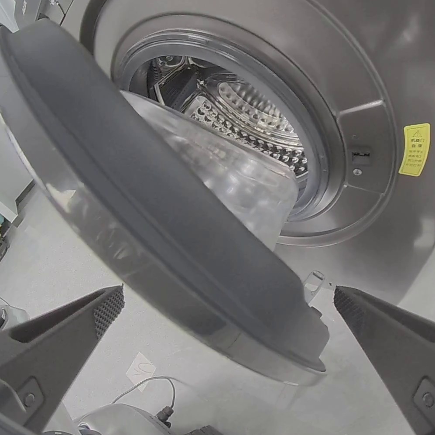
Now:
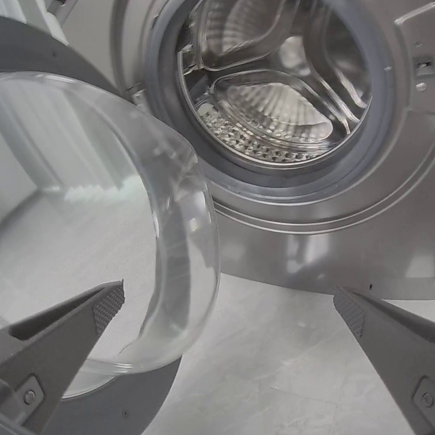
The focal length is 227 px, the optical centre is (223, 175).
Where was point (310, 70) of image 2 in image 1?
hidden
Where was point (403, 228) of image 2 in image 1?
[347, 256]
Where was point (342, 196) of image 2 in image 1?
[293, 225]
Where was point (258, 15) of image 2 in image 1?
hidden
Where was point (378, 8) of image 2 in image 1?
[318, 99]
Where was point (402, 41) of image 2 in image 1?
[340, 132]
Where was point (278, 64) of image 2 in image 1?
hidden
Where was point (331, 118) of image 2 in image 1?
hidden
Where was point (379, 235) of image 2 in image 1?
[328, 255]
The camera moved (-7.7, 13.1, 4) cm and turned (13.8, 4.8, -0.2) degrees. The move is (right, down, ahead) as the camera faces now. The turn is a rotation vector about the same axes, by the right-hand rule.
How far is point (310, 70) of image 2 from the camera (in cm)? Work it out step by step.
Same point in image 1: hidden, so can't triangulate
Estimated depth ≈ 45.8 cm
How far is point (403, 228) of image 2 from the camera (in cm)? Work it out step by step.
Same point in image 1: (347, 256)
Lens distortion: too large to triangulate
Estimated depth ≈ 25.8 cm
